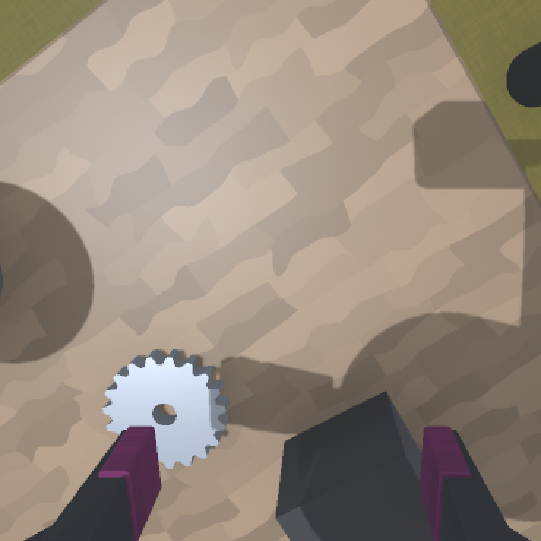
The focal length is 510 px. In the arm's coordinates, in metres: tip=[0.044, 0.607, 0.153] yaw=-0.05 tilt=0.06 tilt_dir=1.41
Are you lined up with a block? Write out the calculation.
Block: pixel (358, 508)
Going straight down, the gripper lands at: (296, 376)
Offset right in the picture: about 0.023 m
Offset up in the picture: about -0.027 m
Picture right, in the arm's axes = (cos(yaw), sin(yaw)) = (cos(-0.05), sin(-0.05)) = (0.999, -0.050)
Picture up, in the arm's axes = (-sin(yaw), cos(yaw)) = (0.050, 0.999)
Move = offset right * picture right + offset up * picture up = 0.023 * (0.999, -0.050) + (-0.027) * (0.050, 0.999) = (0.022, -0.028) m
Goal = tip + move = (0.044, 0.607) + (0.022, -0.028) = (0.066, 0.579) m
Length of the move = sqrt(0.022^2 + (-0.028)^2) = 0.036 m
Lined up (within 0.02 m)? 0.036 >= 0.02, so no
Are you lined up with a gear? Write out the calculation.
Gear: pixel (176, 389)
Going straight down, the gripper lands at: (296, 376)
Offset right in the picture: about -0.050 m
Offset up in the picture: about -0.002 m
Picture right, in the arm's axes = (cos(yaw), sin(yaw)) = (cos(-0.05), sin(-0.05)) = (0.999, -0.050)
Picture up, in the arm's axes = (-sin(yaw), cos(yaw)) = (0.050, 0.999)
Move = offset right * picture right + offset up * picture up = -0.050 * (0.999, -0.050) + (-0.002) * (0.050, 0.999) = (-0.050, 0.001) m
Goal = tip + move = (0.044, 0.607) + (-0.050, 0.001) = (-0.006, 0.608) m
Length of the move = sqrt((-0.050)^2 + 0.001^2) = 0.050 m
Lined up (within 0.02 m)? 0.050 >= 0.02, so no
